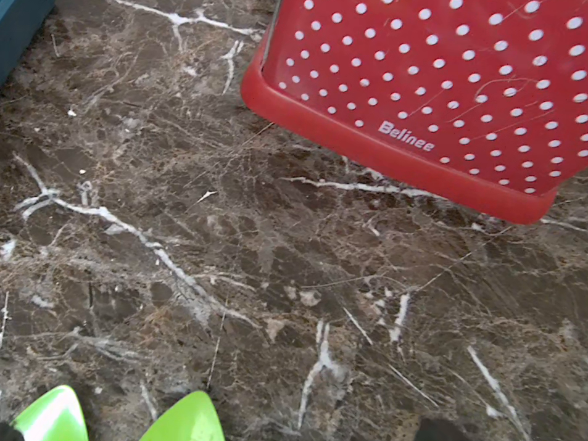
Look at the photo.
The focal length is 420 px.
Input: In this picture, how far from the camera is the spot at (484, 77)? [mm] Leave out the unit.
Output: 292
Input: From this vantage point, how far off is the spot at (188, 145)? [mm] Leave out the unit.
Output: 347
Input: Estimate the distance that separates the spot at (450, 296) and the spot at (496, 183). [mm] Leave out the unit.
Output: 92
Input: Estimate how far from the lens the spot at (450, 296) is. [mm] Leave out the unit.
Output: 359
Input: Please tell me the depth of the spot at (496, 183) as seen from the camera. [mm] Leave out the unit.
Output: 366
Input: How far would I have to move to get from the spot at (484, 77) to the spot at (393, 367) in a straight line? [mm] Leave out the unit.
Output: 193
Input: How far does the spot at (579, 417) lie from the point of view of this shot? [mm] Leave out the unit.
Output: 347
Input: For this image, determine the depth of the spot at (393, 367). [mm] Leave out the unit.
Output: 320
